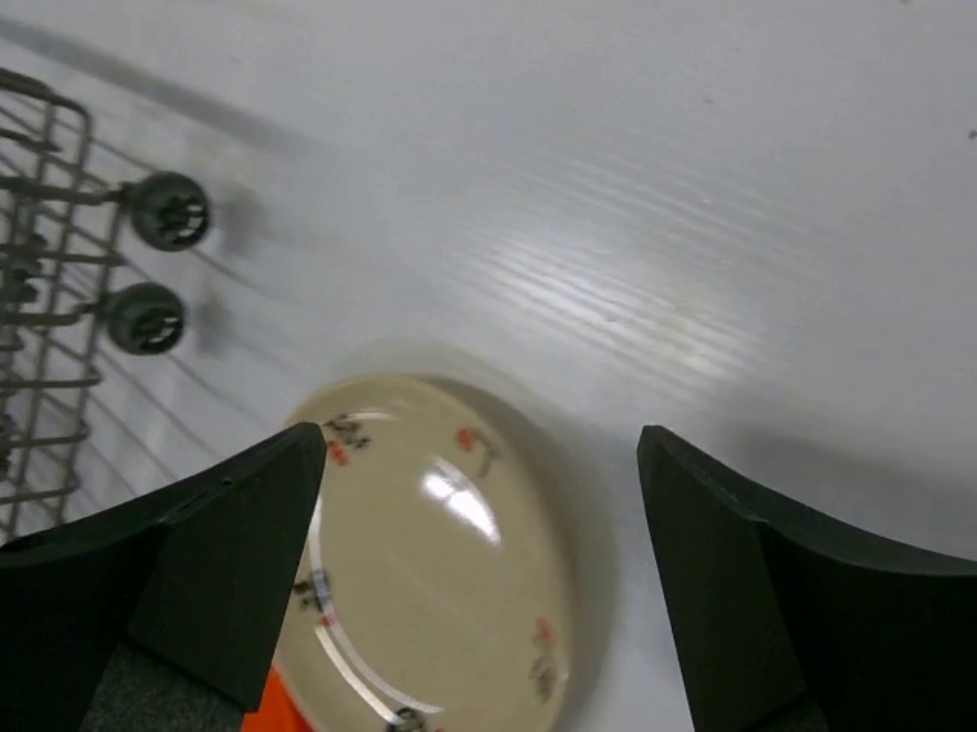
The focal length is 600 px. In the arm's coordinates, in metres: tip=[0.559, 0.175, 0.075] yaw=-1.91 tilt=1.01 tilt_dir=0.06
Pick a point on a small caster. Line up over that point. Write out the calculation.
Small caster: at (144, 313)
Going straight down, the gripper lands at: (570, 424)
Offset right in the picture ≈ -0.196 m
Offset up in the picture ≈ 0.042 m
Picture right, in the arm's axes = (cos(yaw), sin(yaw)) = (cos(-1.91), sin(-1.91)) = (-0.333, -0.943)
Picture up, in the arm's axes = (-sin(yaw), cos(yaw)) = (0.943, -0.333)
Move = offset right × picture right + offset up × picture up = -0.196 × (-0.333, -0.943) + 0.042 × (0.943, -0.333) = (0.105, 0.171) m
Target = tip + move = (0.559, 0.175) + (0.105, 0.171) = (0.664, 0.346) m
Distance to move = √(0.105² + 0.171²) = 0.201 m
Lined up before the move (within 0.02 m)? 0.201 ≥ 0.02, so no
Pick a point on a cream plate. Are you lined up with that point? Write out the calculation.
Cream plate: at (429, 616)
Going straight down, the gripper lands at: (570, 424)
Offset right in the picture ≈ -0.060 m
Offset up in the picture ≈ -0.076 m
Picture right, in the arm's axes = (cos(yaw), sin(yaw)) = (cos(-1.91), sin(-1.91)) = (-0.333, -0.943)
Picture up, in the arm's axes = (-sin(yaw), cos(yaw)) = (0.943, -0.333)
Move = offset right × picture right + offset up × picture up = -0.060 × (-0.333, -0.943) + (-0.076) × (0.943, -0.333) = (-0.052, 0.082) m
Target = tip + move = (0.559, 0.175) + (-0.052, 0.082) = (0.507, 0.257) m
Distance to move = √((-0.052)² + 0.082²) = 0.097 m
Lined up (within 0.02 m)? 0.097 ≥ 0.02, so no
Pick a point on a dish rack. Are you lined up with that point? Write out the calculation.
Dish rack: at (86, 224)
Going straight down, the gripper lands at: (570, 424)
Offset right in the picture ≈ -0.322 m
Offset up in the picture ≈ 0.106 m
Picture right, in the arm's axes = (cos(yaw), sin(yaw)) = (cos(-1.91), sin(-1.91)) = (-0.333, -0.943)
Picture up, in the arm's axes = (-sin(yaw), cos(yaw)) = (0.943, -0.333)
Move = offset right × picture right + offset up × picture up = -0.322 × (-0.333, -0.943) + 0.106 × (0.943, -0.333) = (0.207, 0.268) m
Target = tip + move = (0.559, 0.175) + (0.207, 0.268) = (0.766, 0.443) m
Distance to move = √(0.207² + 0.268²) = 0.339 m
Lined up (within 0.02 m)? 0.339 ≥ 0.02, so no
